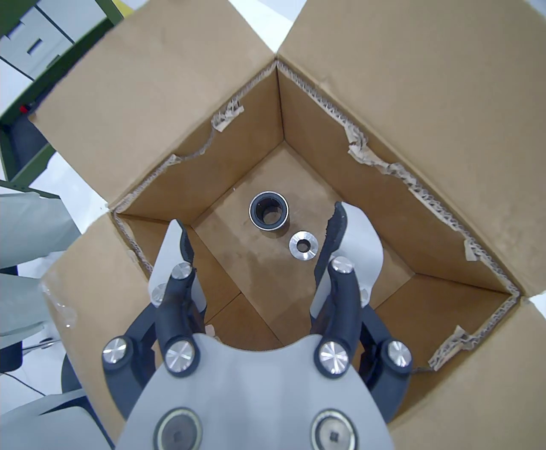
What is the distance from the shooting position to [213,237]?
33.7 centimetres

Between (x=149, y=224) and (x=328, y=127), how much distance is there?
22.7 centimetres

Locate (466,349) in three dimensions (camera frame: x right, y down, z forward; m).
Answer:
(0.159, 0.104, 0.138)

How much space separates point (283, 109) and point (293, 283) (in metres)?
0.246

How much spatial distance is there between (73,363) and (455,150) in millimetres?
374

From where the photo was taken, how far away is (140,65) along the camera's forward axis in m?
0.181

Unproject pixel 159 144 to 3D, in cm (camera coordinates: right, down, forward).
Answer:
(-10.0, -7.0, 19.4)

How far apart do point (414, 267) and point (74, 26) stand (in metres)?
1.846

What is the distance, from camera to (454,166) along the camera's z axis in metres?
0.139

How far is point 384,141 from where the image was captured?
0.524 feet

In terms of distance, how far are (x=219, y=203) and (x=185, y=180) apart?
0.108 metres

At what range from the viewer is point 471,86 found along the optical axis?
120 mm

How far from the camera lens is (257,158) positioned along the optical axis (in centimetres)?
32.4

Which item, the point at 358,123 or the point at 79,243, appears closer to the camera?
the point at 358,123

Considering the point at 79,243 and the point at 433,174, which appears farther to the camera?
the point at 79,243

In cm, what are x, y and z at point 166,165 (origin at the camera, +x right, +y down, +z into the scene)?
(-9.6, -5.0, 20.0)

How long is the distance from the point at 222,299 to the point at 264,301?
8.0 centimetres

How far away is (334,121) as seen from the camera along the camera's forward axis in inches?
7.18

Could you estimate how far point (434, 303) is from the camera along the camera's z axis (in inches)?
7.91

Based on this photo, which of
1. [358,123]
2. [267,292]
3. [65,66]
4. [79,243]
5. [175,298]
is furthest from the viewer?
[65,66]

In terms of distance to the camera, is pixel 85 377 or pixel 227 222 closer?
pixel 85 377

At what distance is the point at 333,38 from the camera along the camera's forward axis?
16.0 cm

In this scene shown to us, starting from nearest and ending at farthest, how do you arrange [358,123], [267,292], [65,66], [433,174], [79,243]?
1. [433,174]
2. [358,123]
3. [79,243]
4. [267,292]
5. [65,66]
